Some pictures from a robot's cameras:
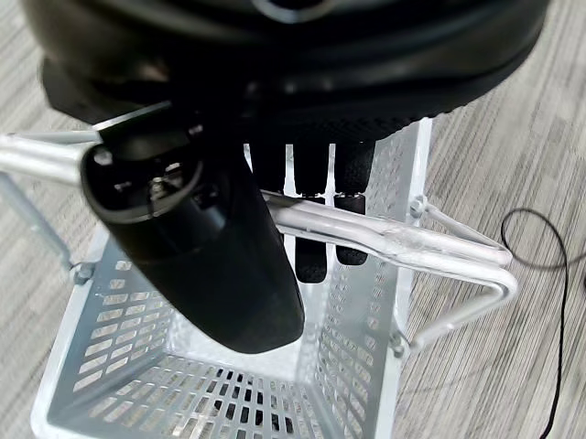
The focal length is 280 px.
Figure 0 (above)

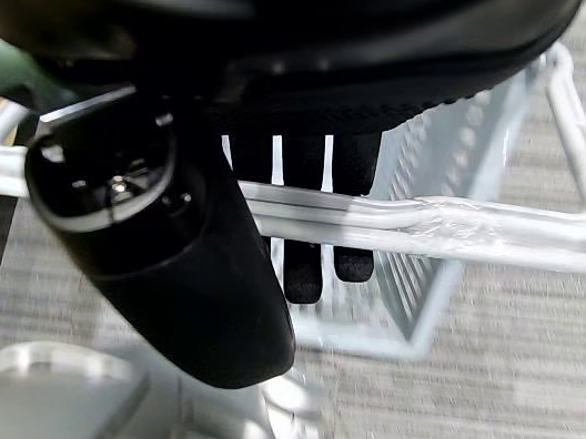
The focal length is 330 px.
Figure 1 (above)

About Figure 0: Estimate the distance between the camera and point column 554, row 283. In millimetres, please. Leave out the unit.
623

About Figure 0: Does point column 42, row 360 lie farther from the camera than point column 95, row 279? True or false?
true

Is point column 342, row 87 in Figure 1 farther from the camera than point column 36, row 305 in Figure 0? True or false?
false

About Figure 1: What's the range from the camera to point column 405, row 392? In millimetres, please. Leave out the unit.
561

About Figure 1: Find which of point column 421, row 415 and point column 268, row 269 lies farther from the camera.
point column 421, row 415

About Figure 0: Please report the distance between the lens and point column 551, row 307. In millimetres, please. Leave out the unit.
611

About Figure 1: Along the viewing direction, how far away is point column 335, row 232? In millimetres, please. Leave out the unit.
103

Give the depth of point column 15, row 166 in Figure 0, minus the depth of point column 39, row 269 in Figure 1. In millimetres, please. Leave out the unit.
-484

